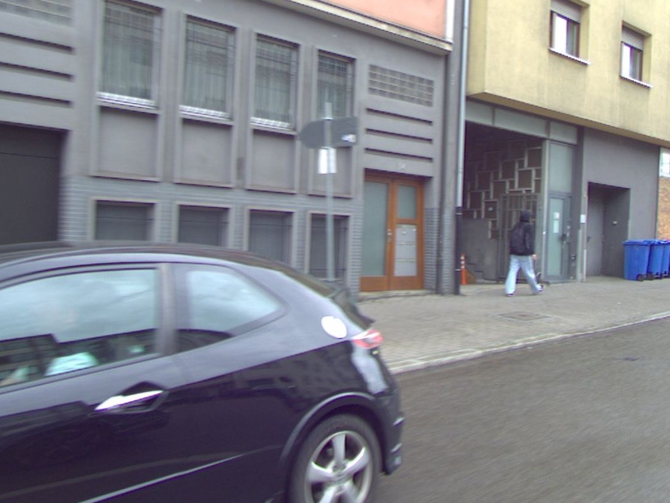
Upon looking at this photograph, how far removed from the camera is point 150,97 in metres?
9.35

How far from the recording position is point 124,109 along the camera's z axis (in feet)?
29.2

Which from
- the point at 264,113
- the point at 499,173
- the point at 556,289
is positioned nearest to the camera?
the point at 264,113

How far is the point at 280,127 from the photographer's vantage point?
10.5 m

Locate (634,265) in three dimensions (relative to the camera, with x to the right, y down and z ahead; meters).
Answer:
(8.08, 0.35, 17.92)

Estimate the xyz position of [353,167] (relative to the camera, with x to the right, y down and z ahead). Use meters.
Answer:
(0.33, -1.46, 11.59)

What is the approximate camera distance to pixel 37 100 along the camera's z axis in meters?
8.12

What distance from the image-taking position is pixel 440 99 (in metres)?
13.1

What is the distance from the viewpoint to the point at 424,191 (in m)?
13.2

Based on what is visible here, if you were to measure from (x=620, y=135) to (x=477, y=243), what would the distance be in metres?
4.78

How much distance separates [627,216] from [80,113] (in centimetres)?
1549

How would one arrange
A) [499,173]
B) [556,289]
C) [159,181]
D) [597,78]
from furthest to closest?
[499,173] → [597,78] → [556,289] → [159,181]

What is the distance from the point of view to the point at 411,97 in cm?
1261

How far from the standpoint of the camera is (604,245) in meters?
18.9

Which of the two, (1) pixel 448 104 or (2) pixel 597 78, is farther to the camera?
(2) pixel 597 78

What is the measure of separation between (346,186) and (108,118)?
445 cm

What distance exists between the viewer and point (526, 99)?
14.2m

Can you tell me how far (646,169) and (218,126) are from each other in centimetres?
1397

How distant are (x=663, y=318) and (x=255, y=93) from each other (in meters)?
8.04

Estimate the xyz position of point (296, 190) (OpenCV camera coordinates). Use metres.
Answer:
(-0.65, -0.98, 10.81)

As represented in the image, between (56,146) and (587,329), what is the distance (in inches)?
324

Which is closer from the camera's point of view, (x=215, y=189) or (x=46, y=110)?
(x=46, y=110)

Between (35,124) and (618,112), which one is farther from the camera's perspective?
(618,112)
